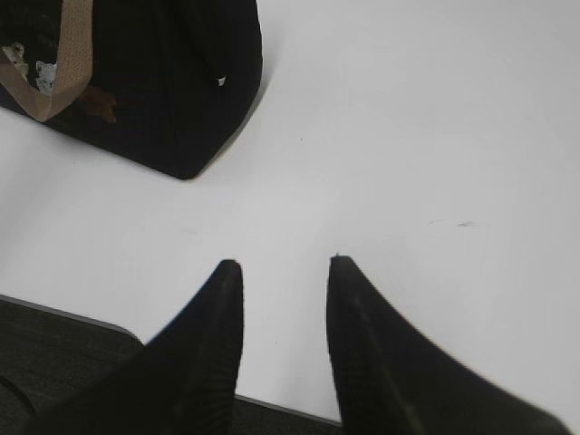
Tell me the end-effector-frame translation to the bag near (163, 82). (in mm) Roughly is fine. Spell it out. Ninety millimetres left, fourteen millimetres up, two hundred fifty-one millimetres forward.
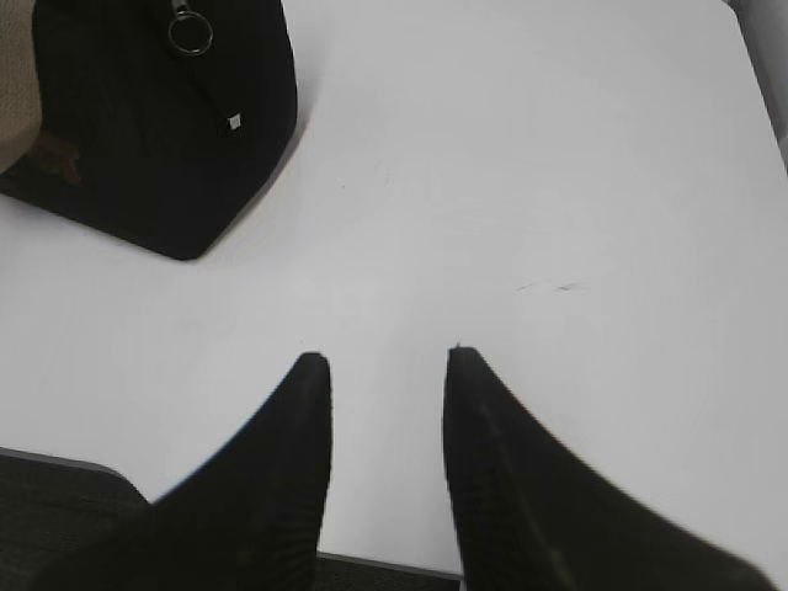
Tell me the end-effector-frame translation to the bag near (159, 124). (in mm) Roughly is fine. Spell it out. One hundred twenty-four millimetres left, nine millimetres up, two hundred forty-five millimetres forward.
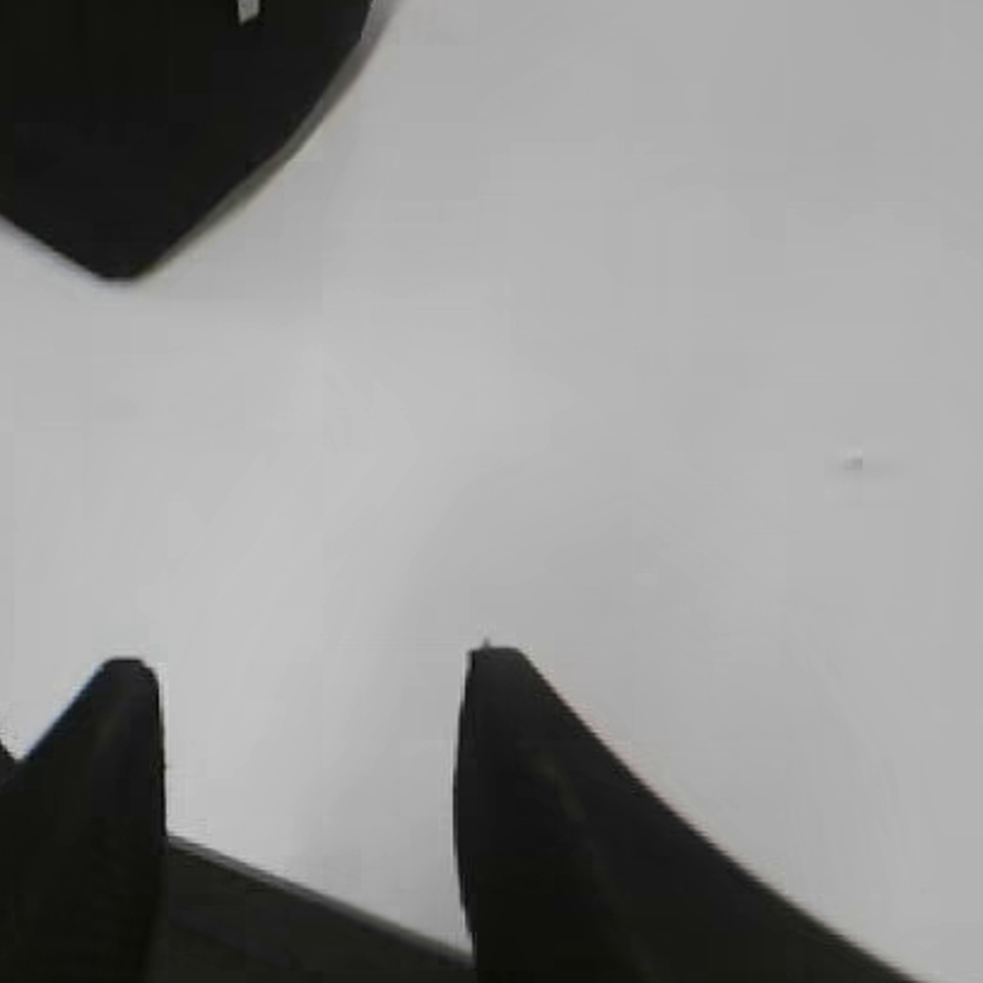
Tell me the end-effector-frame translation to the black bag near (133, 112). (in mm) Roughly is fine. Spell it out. Fifty millimetres left, thirty-two millimetres up, two hundred seventy-eight millimetres forward.
